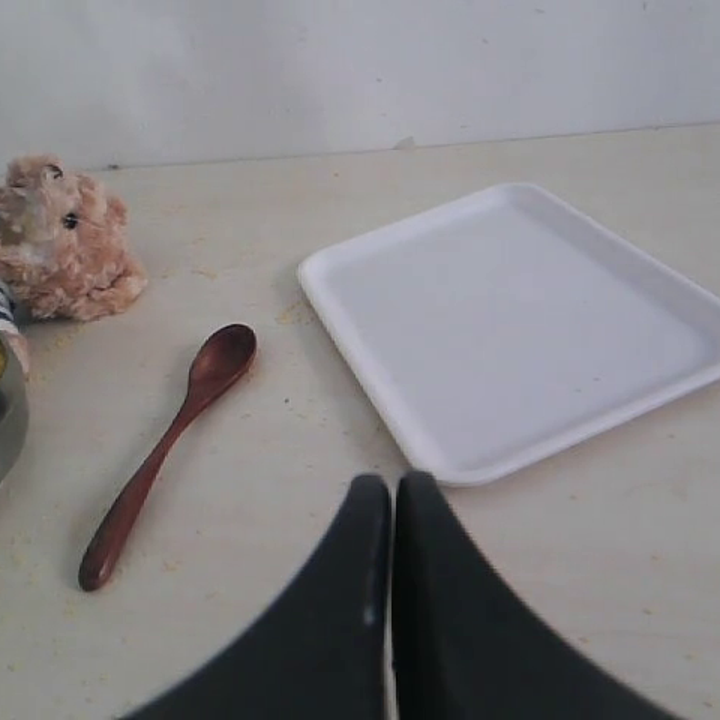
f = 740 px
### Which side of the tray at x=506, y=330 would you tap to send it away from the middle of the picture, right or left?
left

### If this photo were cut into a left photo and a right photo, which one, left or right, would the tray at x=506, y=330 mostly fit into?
right

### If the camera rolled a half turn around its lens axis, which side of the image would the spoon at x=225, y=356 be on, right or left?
right

